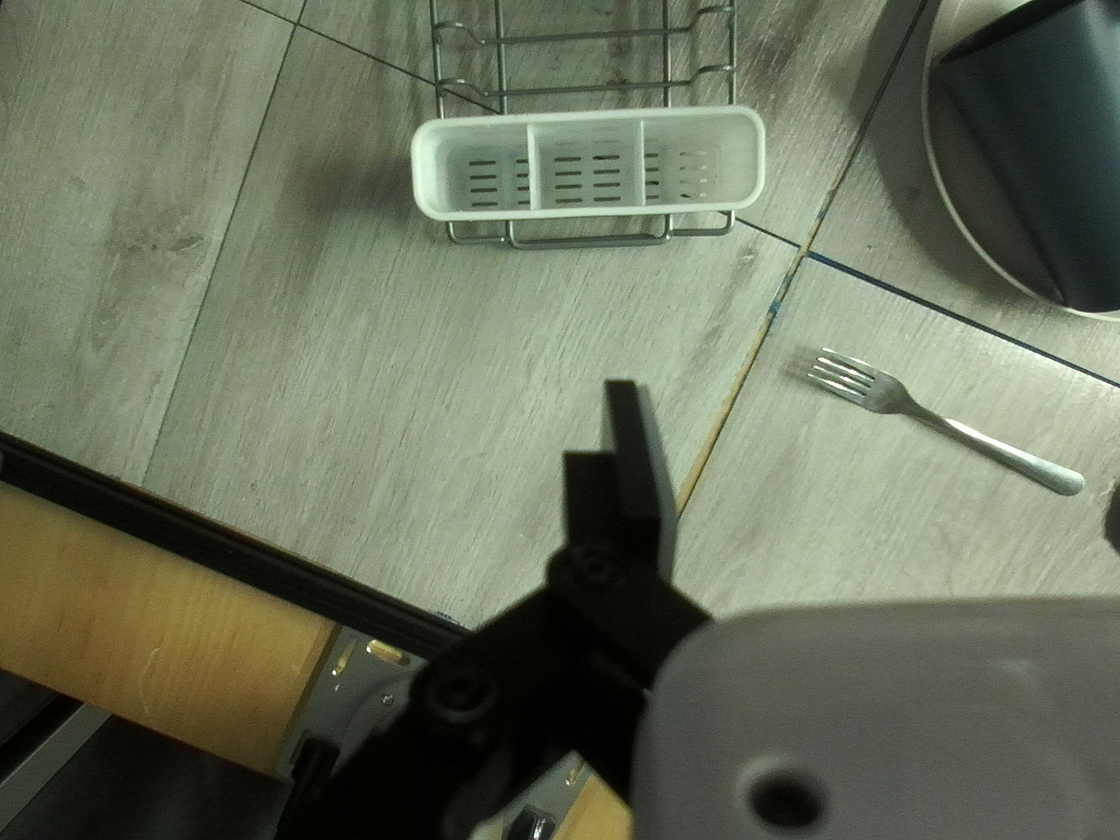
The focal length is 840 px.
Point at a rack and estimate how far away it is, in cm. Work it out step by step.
Pixel: (497, 94)
Opposite edges: (433, 58), (736, 58)
Size in the image = 736 - 433 = 303 px
Actual size ≈ 16.7 cm
Distance from the camera = focal length * actual size / size in the image = 840 * 16.7 / 303 = 46.3 cm
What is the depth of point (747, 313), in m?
0.49
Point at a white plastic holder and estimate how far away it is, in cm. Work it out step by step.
Pixel: (637, 162)
Opposite edges: (412, 171), (764, 156)
Size in the image = sqrt((764 - 412)^2 + (171 - 156)^2) = 352 px
Actual size ≈ 15.9 cm
Distance from the camera = focal length * actual size / size in the image = 840 * 15.9 / 352 = 37.9 cm
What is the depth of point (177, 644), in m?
0.56
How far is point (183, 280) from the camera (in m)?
0.50
